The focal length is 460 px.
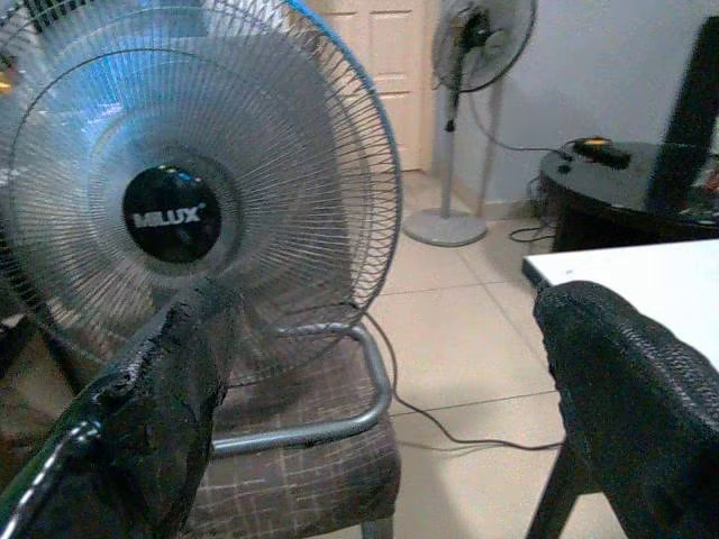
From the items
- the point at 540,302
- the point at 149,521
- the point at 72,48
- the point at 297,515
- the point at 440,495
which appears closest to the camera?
the point at 149,521

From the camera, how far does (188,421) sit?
7.4cm

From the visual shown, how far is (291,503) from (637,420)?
1.781ft

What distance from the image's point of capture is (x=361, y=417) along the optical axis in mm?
573

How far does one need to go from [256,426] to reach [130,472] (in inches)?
22.13

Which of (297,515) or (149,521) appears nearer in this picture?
(149,521)

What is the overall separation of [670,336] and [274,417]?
22.81 inches

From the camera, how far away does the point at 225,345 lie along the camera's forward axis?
89 mm

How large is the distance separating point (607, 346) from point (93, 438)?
0.077 metres

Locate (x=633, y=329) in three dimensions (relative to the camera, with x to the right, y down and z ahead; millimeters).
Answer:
(44, 10, 73)

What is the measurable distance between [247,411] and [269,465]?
88 millimetres

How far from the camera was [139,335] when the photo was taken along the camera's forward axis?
0.240ft

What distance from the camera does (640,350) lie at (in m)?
0.069

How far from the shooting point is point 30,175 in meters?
0.342

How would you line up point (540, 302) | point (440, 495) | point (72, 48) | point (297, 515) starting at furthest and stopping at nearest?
point (440, 495) > point (297, 515) > point (72, 48) > point (540, 302)

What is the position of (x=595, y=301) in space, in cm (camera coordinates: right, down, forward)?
(4.3, 0.7, 8.2)

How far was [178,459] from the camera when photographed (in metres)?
0.070

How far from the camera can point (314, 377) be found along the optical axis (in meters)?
0.649

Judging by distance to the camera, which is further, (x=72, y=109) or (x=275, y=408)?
(x=275, y=408)

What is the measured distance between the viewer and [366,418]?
569 mm

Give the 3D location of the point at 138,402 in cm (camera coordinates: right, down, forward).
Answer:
(-3.1, 1.9, 6.3)

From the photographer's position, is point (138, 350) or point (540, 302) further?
point (540, 302)
